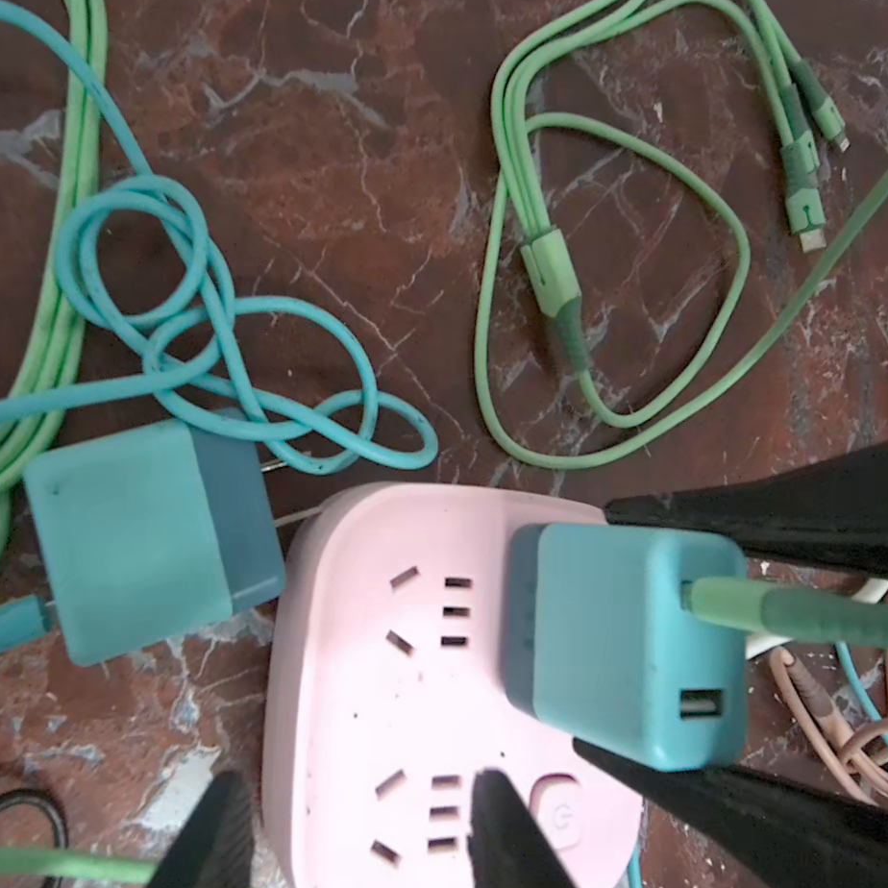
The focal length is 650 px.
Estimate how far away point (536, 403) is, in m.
0.20
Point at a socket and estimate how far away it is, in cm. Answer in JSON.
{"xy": [389, 713], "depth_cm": 14.5}
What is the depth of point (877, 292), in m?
0.27
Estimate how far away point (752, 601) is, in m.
0.11
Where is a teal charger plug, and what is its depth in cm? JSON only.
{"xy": [620, 669], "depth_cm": 12.2}
